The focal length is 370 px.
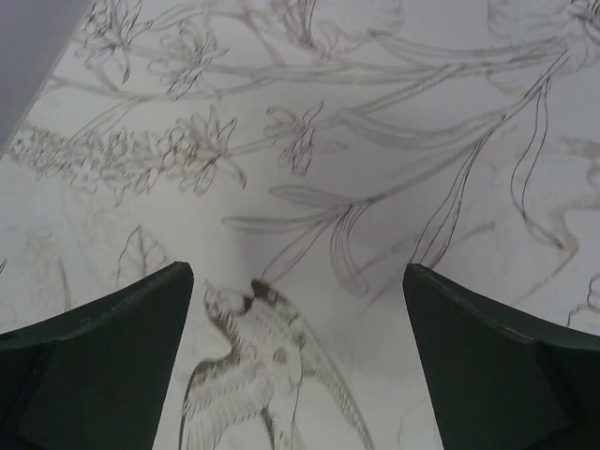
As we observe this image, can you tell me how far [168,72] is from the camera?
0.21 m

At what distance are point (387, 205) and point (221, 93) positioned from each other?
10.8 cm

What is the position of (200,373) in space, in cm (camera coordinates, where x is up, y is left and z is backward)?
(-7.6, 5.2, -18.8)

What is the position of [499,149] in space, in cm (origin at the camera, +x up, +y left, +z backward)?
(3.7, -9.5, -17.3)

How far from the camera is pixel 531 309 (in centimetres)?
16.5

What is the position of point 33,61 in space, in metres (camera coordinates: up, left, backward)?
(0.101, 0.164, -0.223)

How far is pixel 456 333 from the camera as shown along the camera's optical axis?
10.0cm

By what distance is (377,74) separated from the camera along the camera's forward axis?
187mm

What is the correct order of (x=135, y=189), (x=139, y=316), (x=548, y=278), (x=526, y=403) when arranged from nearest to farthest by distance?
(x=526, y=403) < (x=139, y=316) < (x=548, y=278) < (x=135, y=189)

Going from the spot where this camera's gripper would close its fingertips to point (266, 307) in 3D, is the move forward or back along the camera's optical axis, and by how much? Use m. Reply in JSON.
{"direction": "forward", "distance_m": 0.035}

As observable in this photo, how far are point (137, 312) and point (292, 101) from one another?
0.14 meters

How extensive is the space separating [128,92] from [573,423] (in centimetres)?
23.5

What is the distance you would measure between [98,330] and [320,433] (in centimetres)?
13.2

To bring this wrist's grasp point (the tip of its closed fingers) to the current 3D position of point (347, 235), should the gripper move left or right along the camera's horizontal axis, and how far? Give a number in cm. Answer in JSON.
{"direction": "right", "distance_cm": 2.9}

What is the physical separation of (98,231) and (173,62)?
0.10m

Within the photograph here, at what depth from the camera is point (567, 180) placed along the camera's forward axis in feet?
0.55

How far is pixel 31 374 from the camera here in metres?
0.06

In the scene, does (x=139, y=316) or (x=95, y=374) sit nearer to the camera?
(x=95, y=374)

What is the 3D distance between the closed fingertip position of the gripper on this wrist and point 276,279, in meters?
0.04

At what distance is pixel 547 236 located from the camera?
0.17 metres

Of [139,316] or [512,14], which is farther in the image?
[512,14]

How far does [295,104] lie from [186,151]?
0.213 feet

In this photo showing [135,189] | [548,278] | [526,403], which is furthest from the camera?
[135,189]

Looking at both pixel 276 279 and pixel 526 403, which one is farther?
pixel 276 279

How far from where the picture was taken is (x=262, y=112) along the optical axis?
195 millimetres

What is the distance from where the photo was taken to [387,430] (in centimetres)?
17.0

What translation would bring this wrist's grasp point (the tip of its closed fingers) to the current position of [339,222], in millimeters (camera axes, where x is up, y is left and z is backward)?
(20, -26, -33)
